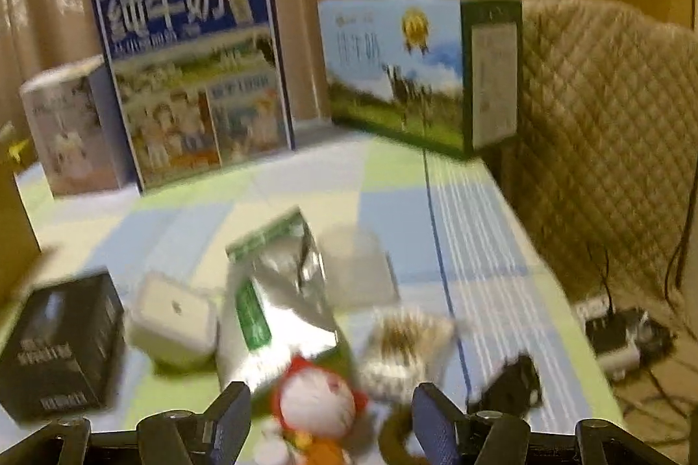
Out of the power strip @ (x=619, y=334) and the black clip @ (x=511, y=383), which is closer in?
The black clip.
Hey, how wide's the snack packet @ (x=404, y=341) (inches)?
2.0 inches.
Please determine how far apart the power strip @ (x=619, y=334) and the quilted chair @ (x=606, y=120) are. Give it in inches.
13.6 inches.
